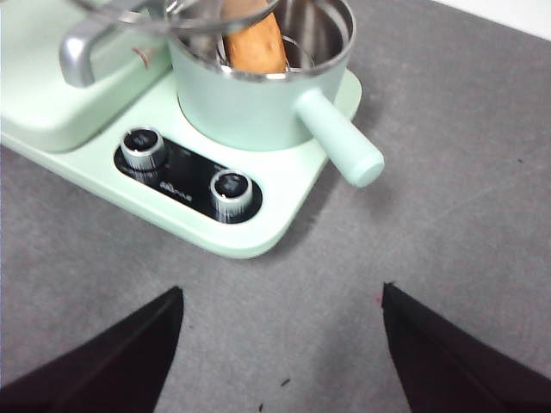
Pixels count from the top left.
Q1. To center the mint-green small steamer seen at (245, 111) on the gripper's axis, what sideways and vertical motion is required? Roughly is fine. Answer in a sentence.
A1. Move the gripper 3 centimeters to the left and 3 centimeters up.

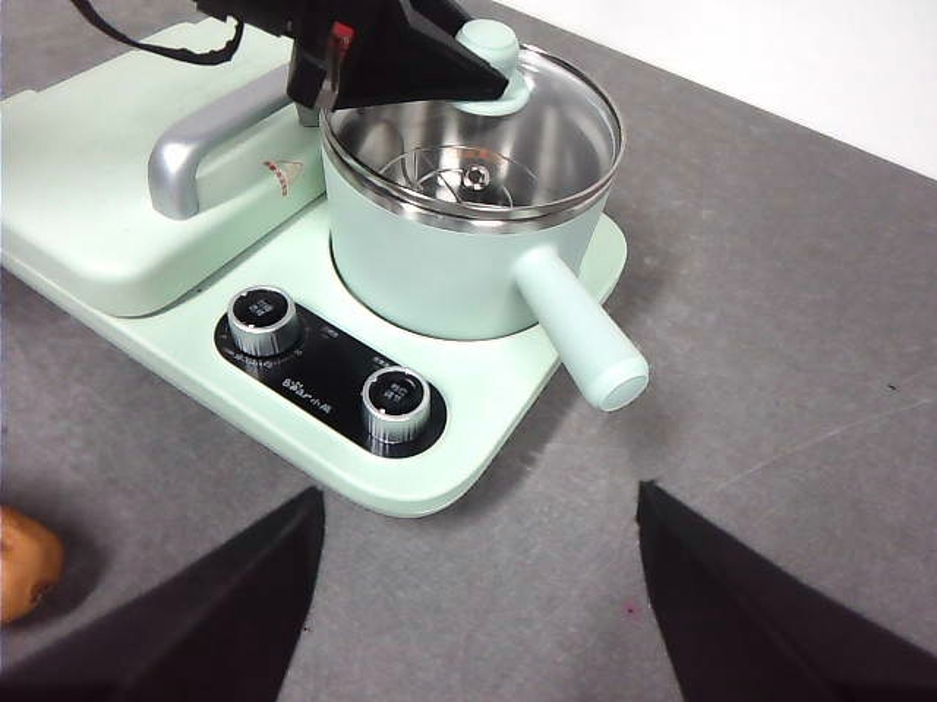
Q2. To center the chrome handle on the gripper's axis, what sideways and vertical motion is required? Roughly is fine. Answer in a sentence.
A2. Move the gripper 15 centimeters to the left and 4 centimeters up.

